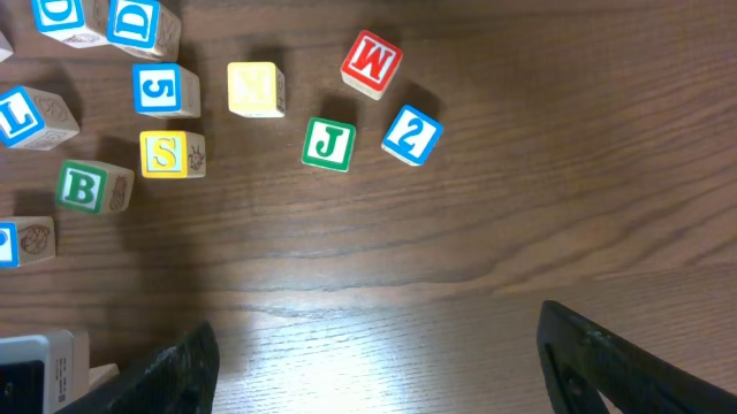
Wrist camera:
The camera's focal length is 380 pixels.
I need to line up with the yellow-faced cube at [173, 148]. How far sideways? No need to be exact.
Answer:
124 mm left.
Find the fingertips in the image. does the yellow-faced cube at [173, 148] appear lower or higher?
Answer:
Higher.
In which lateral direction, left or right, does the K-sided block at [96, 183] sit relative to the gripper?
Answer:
Left.
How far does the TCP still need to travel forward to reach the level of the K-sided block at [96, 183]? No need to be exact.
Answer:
151 mm.
